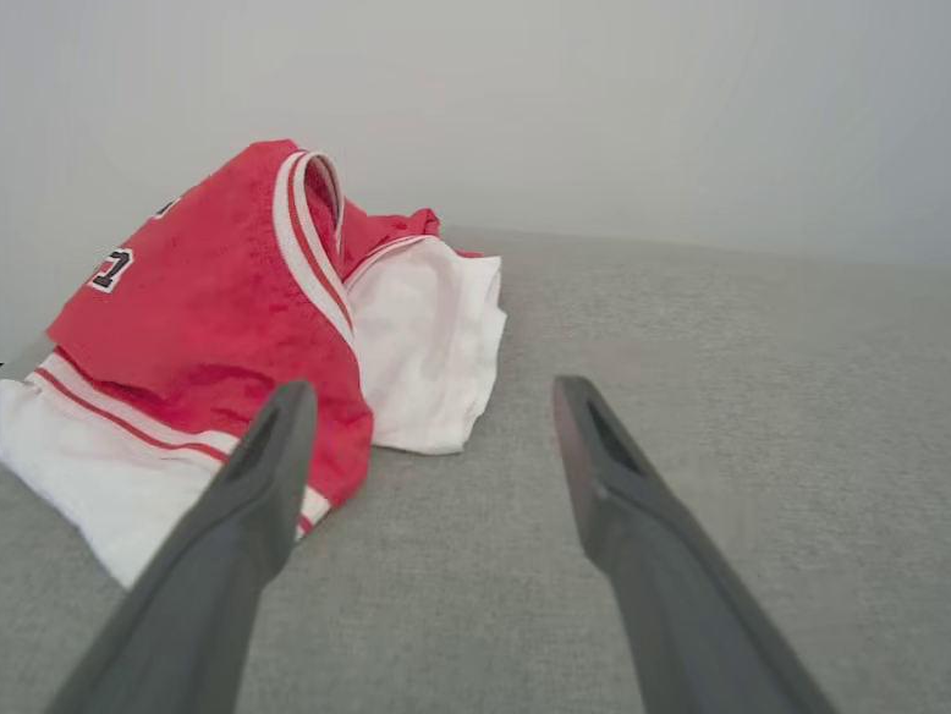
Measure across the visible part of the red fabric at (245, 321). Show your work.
True size ≈ 12.4 cm
Edge pixels: (192, 432), (323, 161)
Apparent size = √((323 - 192)² + (432 - 161)²) = 301 px
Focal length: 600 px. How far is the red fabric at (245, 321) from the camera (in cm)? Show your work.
Depth = focal length · true size / apparent size = 600 · 12.4 / 301 = 24.7 cm
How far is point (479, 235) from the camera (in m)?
0.45
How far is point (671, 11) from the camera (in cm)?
53.5
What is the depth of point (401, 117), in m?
0.58
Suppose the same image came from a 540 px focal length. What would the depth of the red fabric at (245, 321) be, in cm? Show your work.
Depth = focal length · true size / apparent size = 540 · 12.4 / 301 = 22.2 cm
